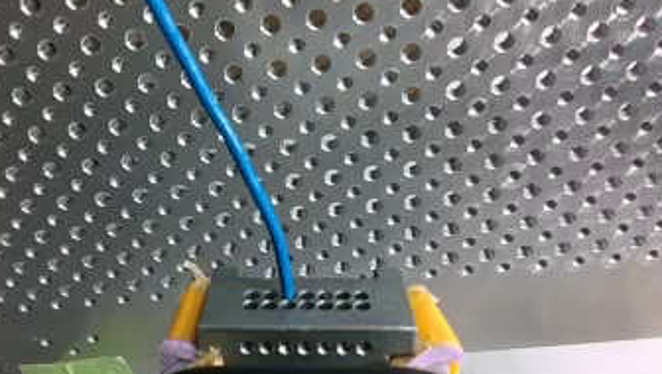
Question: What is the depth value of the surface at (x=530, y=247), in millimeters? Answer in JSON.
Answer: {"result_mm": 326}

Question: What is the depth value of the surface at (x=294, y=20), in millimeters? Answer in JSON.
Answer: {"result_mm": 257}

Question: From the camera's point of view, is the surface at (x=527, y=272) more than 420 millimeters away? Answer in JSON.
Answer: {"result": false}

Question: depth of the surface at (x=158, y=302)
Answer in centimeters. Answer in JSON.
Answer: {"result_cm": 33.8}

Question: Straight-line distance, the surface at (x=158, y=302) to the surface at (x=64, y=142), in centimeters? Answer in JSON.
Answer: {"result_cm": 10.8}

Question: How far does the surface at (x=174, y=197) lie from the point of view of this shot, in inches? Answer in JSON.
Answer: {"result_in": 11.9}

